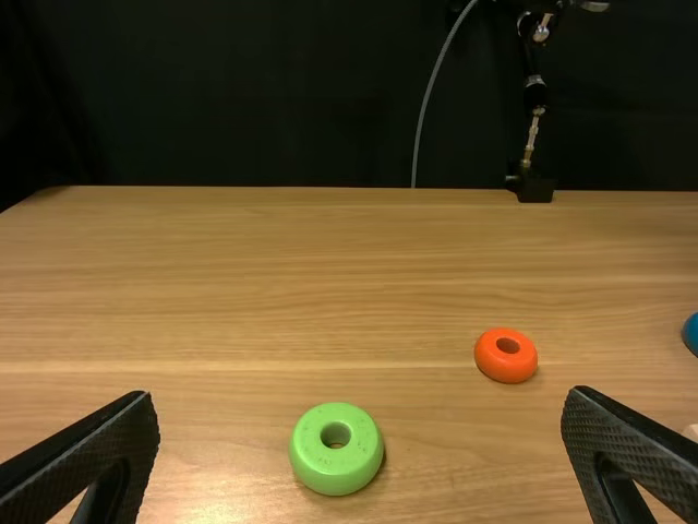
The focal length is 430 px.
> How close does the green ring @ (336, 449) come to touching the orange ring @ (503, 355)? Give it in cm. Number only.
10
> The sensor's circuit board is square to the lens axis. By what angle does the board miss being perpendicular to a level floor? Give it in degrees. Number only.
31
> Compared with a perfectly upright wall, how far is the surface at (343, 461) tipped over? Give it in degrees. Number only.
86
